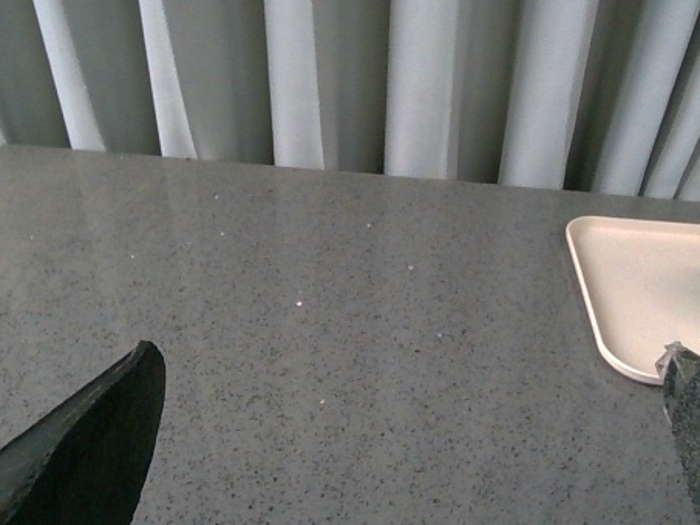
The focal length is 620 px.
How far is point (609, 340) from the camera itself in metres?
0.463

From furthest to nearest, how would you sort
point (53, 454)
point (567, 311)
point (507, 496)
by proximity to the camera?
point (567, 311), point (507, 496), point (53, 454)

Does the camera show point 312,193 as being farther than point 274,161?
No

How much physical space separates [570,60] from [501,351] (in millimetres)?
311

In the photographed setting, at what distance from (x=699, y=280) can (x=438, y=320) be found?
243 millimetres

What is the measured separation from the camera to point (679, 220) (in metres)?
0.626

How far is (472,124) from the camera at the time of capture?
0.664 m

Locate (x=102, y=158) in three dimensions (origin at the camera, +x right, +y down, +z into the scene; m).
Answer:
(-0.294, -0.124, 0.727)

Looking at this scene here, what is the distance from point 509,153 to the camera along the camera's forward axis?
679mm

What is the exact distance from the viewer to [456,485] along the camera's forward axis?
0.358 m

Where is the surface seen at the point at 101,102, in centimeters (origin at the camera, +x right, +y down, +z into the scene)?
(-28.6, -18.4, 70.0)

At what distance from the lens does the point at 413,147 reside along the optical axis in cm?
67.7

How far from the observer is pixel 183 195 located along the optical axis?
25.62 inches

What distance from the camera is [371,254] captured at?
0.559m

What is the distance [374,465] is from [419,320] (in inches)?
5.55

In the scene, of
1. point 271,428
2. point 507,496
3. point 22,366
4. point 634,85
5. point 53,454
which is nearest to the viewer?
point 53,454

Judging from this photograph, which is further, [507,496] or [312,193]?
[312,193]

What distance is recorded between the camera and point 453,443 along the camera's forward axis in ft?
1.253

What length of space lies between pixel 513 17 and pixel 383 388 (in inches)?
15.76

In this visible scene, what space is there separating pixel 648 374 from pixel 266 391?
259 mm

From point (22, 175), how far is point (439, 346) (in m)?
0.518

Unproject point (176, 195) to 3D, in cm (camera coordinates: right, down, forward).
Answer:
(-18.3, -7.2, 65.1)
